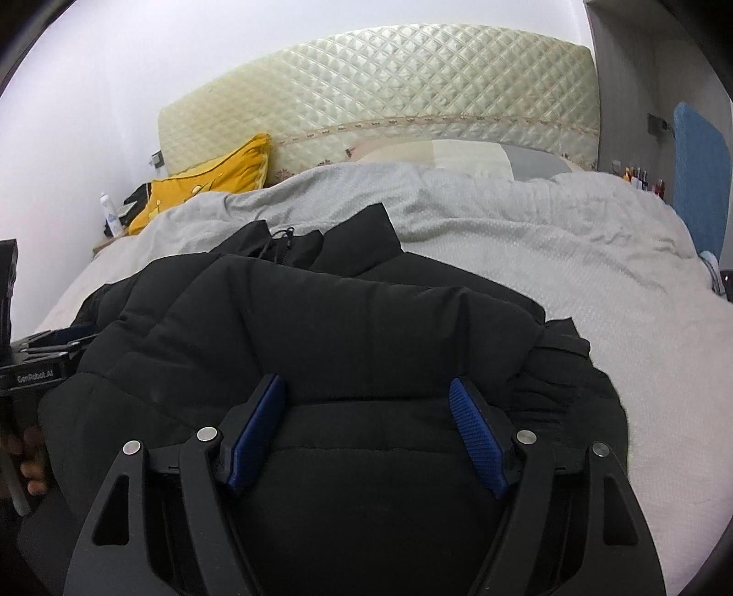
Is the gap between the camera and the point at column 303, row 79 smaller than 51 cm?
No
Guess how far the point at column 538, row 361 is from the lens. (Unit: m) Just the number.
0.115
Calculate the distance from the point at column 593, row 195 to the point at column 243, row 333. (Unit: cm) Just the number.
54.8
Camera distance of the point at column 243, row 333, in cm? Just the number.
13.0
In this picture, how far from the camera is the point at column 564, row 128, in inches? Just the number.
23.8
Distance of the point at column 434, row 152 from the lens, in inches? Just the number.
21.4
